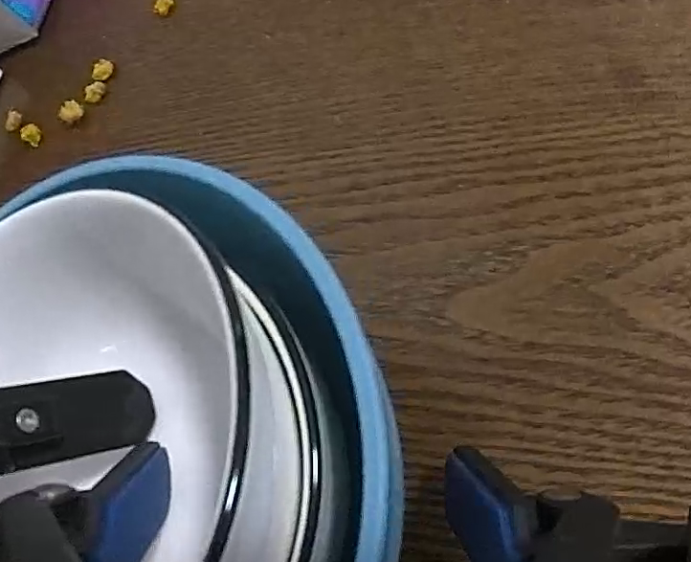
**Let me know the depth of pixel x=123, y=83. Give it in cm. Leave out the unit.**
29.7

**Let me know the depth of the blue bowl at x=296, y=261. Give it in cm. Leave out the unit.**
13.5

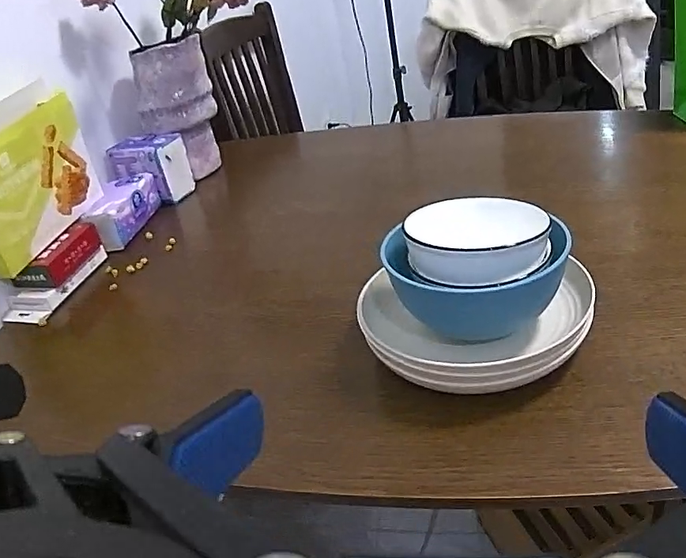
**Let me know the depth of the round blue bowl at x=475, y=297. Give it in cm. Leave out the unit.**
42.6

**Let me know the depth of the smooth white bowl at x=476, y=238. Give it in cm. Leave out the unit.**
44.2

